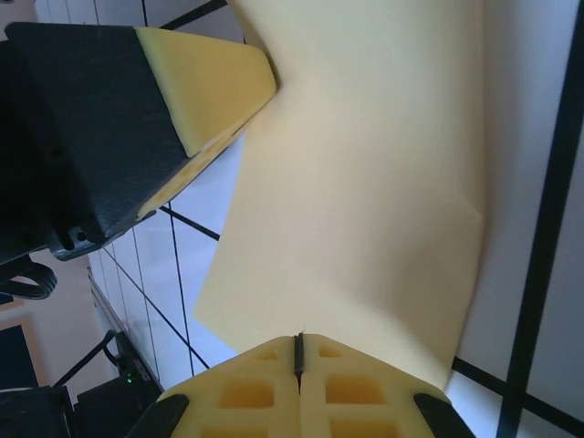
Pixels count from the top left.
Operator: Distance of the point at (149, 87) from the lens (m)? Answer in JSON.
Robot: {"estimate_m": 0.094}
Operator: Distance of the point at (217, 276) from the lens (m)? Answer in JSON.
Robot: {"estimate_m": 0.192}
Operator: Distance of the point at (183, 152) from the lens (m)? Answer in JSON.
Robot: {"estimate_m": 0.098}
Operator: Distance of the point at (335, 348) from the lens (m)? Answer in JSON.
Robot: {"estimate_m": 0.081}
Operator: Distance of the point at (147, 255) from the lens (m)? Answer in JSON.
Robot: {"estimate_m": 0.293}
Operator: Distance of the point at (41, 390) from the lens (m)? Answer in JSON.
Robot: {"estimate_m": 0.355}
